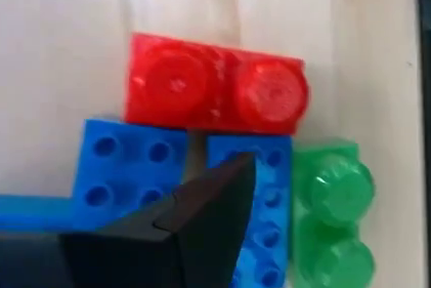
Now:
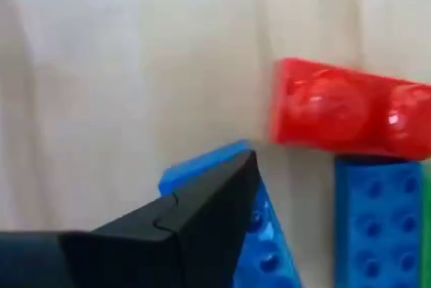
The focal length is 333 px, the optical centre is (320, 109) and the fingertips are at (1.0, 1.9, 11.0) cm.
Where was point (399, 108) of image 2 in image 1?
[251, 81]
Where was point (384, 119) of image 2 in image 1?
[235, 92]
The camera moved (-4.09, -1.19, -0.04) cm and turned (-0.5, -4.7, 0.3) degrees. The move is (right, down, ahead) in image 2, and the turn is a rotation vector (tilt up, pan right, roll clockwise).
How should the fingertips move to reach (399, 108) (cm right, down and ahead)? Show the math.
In image 1: (251, 81)
Lens distortion: small
Corrected for the turn = (251, 81) rotated by (0.5, 4.7, -0.3) degrees = (279, 79)
Shift in x = 279 - 399 = -120 px
Pixels from centre = 279 - 320 = -41 px
Depth = (focal length * move right - pixels from centre * move ahead) / shift = (333 * (-4.09) - (-41) * (-0.04)) / (-120) = (-1361.97 - 1.64) / (-120) = -1363.61 / (-120) = 11.4 cm
Right of the camera = (x - centre x) * depth / focal length = (399 - 320) * 11.4 / 333 = 2.7 cm
Down from the camera = (y - centre y) * depth / focal length = (108 - 109) * 11.4 / 333 = 0.0 cm
Offset = (right, down, depth) - fingertips = (2.7, 0.0, 11.4) - (1.0, 1.9, 11.0) = (1.7, -1.9, 0.4) cm
Would closing now pinch that exact spot? maybe
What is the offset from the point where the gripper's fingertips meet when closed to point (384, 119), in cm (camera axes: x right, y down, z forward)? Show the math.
In image 1: (235, 92)
Lens distortion: small
Corrected for the turn = (235, 92) rotated by (0.5, 4.7, -0.3) degrees = (263, 90)
Shift in x = 263 - 384 = -121 px
Pixels from centre = 263 - 320 = -57 px
Depth = (focal length * move right - pixels from centre * move ahead) / shift = (333 * (-4.09) - (-57) * (-0.04)) / (-121) = (-1361.97 - 2.28) / (-121) = -1364.25 / (-121) = 11.3 cm
Right of the camera = (x - centre x) * depth / focal length = (384 - 320) * 11.3 / 333 = 2.2 cm
Down from the camera = (y - centre y) * depth / focal length = (119 - 109) * 11.3 / 333 = 0.3 cm
Offset = (right, down, depth) - fingertips = (2.2, 0.3, 11.3) - (1.0, 1.9, 11.0) = (1.2, -1.6, 0.3) cm
Would closing now pinch that exact spot? maybe
